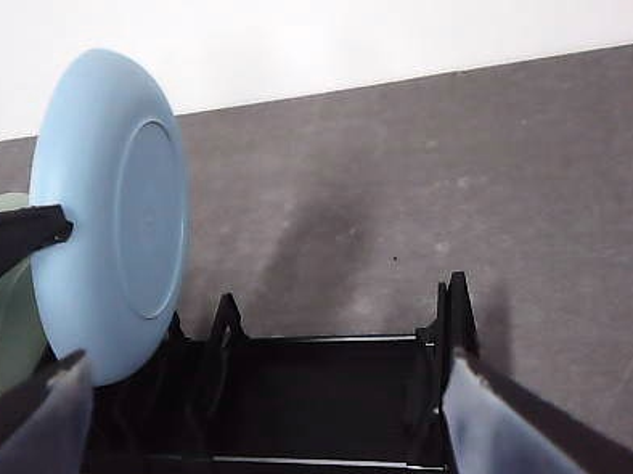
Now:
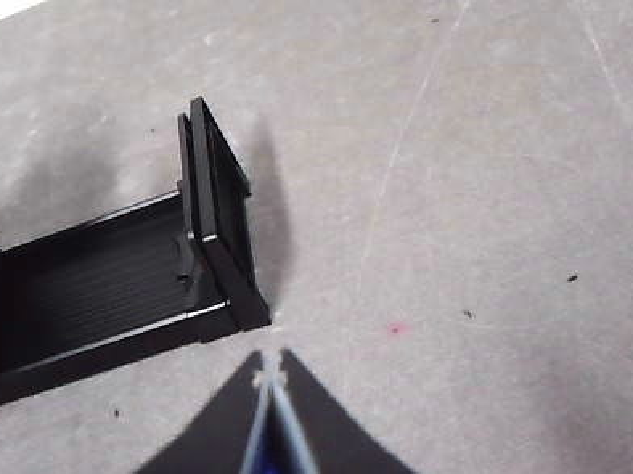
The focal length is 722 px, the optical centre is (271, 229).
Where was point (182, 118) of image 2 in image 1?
[442, 286]
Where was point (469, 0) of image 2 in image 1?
out of view
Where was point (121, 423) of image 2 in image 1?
out of view
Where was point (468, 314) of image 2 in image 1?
out of view
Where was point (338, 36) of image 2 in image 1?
[593, 220]
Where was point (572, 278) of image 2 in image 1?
out of view
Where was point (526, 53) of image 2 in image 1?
out of view
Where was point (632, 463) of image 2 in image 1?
out of view
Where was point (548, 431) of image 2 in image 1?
out of view
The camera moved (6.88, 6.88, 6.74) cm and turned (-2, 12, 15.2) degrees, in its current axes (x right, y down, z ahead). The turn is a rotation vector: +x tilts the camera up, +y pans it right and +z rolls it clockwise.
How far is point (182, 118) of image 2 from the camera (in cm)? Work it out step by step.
Same point in image 1: (442, 286)
Lens distortion: small
With the camera's turn undone = (442, 286) rotated by (2, -12, -15.2) degrees = (295, 234)
Parallax in y = 234 - 118 = 116 px
Pixels from centre = 234 - 229 = 5 px
Depth = (focal length * move down - pixels from centre * move ahead) / parallax = (722 * 6.88 - 5 * 6.74) / 116 = (4967.36 - 33.7) / 116 = 4933.66 / 116 = 42.5 cm
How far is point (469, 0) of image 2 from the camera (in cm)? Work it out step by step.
Same point in image 1: out of view, so can't triangulate
Estimated depth ≈ 52.6 cm
